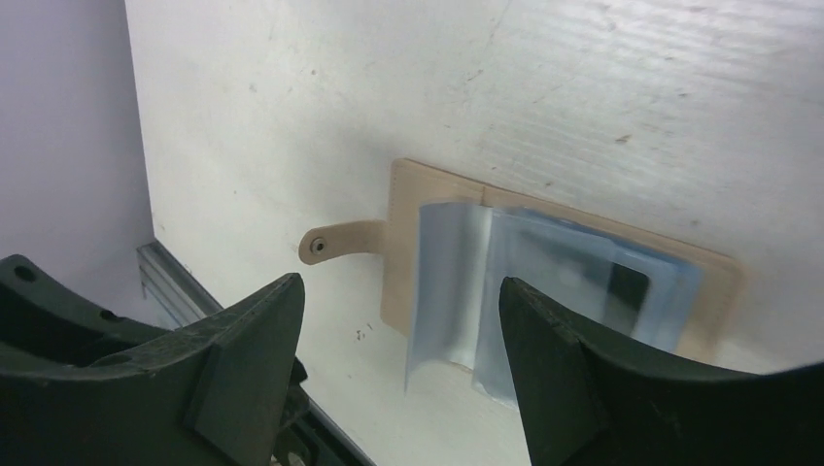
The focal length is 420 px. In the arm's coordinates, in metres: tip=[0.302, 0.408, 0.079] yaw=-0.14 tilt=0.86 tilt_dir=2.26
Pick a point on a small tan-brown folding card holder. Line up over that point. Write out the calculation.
Small tan-brown folding card holder: at (425, 184)
Spot straight below the gripper: (497, 234)
Error right in the picture ≈ -0.045 m
Error up in the picture ≈ 0.017 m
Picture right, in the arm's axes = (cos(yaw), sin(yaw)) = (cos(-0.14), sin(-0.14)) = (0.990, -0.140)
Picture up, in the arm's axes = (-sin(yaw), cos(yaw)) = (0.140, 0.990)
Move = error right * picture right + error up * picture up = -0.045 * (0.990, -0.140) + 0.017 * (0.140, 0.990) = (-0.042, 0.023) m
New position = tip + move = (0.302, 0.408) + (-0.042, 0.023) = (0.260, 0.431) m
Distance to move = sqrt((-0.042)^2 + 0.023^2) = 0.048 m
Lined up before the move (within 0.02 m)? 0.048 >= 0.02, so no
